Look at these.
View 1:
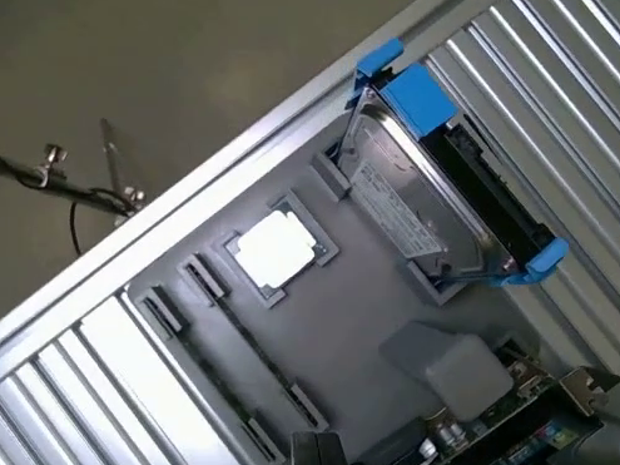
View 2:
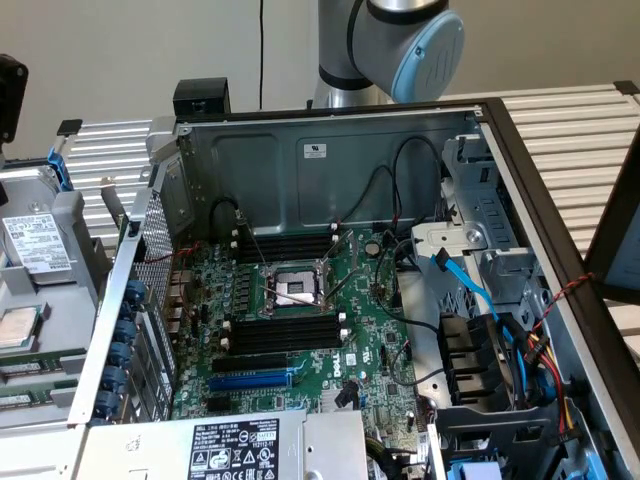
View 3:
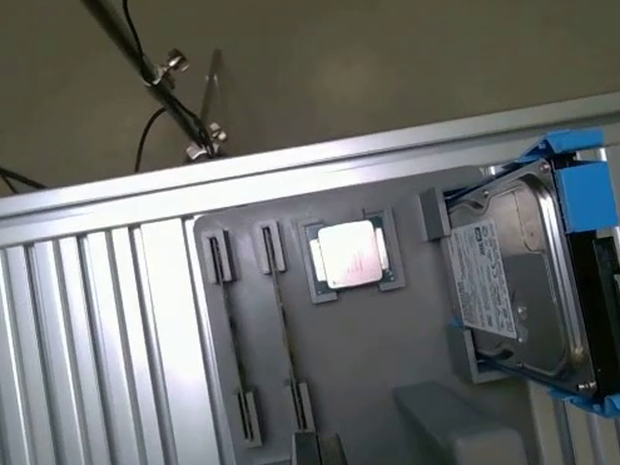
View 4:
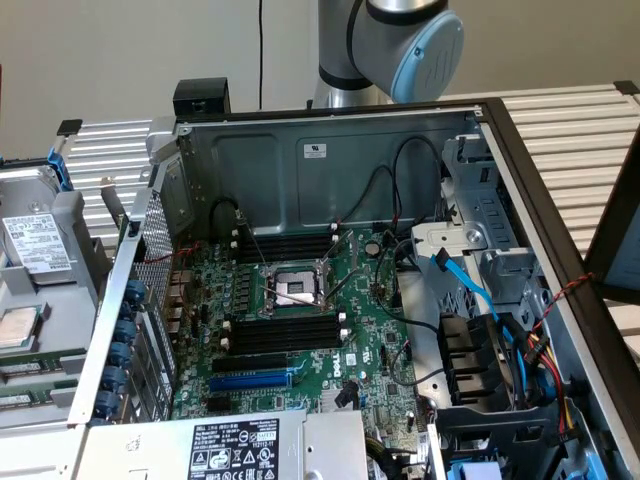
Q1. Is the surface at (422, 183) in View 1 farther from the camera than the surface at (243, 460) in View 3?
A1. no

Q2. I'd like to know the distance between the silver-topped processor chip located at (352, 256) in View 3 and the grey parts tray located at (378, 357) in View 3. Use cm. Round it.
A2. 7 cm

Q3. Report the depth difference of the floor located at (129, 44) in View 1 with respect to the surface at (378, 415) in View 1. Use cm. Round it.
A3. 88 cm

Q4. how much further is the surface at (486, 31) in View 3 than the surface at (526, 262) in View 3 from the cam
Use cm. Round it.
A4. 101 cm

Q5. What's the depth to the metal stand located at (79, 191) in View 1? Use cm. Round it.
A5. 60 cm

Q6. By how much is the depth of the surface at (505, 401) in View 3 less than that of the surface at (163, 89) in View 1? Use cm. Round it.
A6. 85 cm

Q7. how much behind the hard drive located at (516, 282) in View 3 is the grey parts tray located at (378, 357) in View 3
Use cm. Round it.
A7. 10 cm

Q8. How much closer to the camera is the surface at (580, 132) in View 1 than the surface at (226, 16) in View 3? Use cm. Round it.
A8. 85 cm

